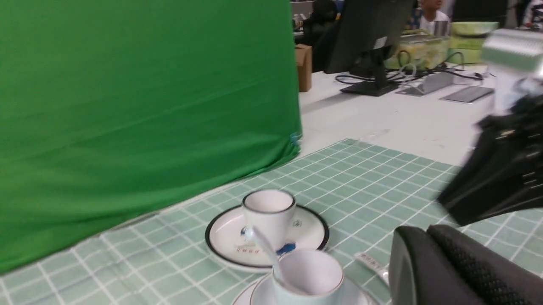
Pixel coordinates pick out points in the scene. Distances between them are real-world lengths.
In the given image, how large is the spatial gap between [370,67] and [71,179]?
1.414 m

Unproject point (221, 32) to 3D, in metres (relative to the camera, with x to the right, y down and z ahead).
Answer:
(-0.097, -0.234, 0.718)

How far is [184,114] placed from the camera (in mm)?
703

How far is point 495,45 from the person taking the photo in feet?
0.950

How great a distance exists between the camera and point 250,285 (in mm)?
473

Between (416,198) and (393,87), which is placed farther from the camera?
(393,87)

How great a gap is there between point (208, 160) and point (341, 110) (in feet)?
2.231

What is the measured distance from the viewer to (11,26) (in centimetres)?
49.7

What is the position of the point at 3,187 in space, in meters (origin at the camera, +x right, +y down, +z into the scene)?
(-0.370, 0.042, 0.527)

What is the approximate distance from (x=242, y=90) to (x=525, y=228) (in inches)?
21.92

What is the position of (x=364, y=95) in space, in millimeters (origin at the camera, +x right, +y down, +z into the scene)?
(356, -242, 1497)

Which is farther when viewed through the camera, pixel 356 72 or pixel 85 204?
pixel 356 72

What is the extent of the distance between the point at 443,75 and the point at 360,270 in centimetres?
142.8

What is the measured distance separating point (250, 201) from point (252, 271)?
101 millimetres

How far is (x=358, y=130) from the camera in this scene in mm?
1101

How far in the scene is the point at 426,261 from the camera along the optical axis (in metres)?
0.094

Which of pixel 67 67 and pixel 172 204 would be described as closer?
pixel 67 67

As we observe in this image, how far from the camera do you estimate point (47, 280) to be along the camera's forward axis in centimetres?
52.0

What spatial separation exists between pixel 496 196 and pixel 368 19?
134.5 centimetres

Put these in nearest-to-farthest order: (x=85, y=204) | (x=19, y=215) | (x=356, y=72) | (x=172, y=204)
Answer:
(x=19, y=215)
(x=85, y=204)
(x=172, y=204)
(x=356, y=72)

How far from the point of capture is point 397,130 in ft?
3.577

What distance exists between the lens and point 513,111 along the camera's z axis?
29.6 cm

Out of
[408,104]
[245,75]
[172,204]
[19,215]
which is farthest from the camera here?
[408,104]
